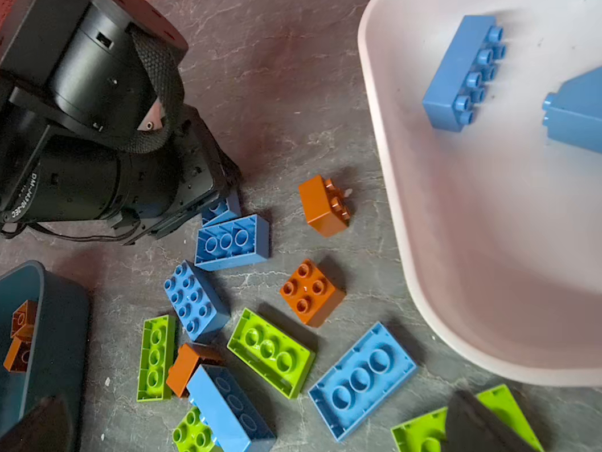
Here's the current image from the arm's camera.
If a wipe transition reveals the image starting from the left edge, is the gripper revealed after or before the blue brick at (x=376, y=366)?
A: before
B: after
A
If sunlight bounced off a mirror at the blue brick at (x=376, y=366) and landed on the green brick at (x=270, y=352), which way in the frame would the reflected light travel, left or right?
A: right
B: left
B
